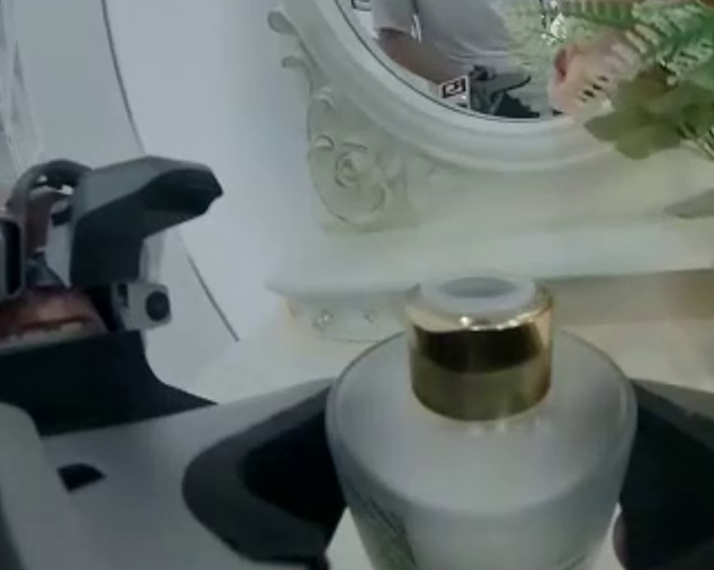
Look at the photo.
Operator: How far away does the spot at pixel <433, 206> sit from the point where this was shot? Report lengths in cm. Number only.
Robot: 38.5
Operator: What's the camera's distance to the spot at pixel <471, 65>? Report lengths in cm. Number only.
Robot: 31.3
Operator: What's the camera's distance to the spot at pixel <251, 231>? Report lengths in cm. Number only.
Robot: 69.6
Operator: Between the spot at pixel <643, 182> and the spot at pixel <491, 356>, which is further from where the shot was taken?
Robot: spot at pixel <643, 182>
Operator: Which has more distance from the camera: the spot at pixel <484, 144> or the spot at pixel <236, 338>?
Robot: spot at pixel <236, 338>
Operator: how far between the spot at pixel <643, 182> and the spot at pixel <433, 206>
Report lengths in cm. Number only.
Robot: 23.5
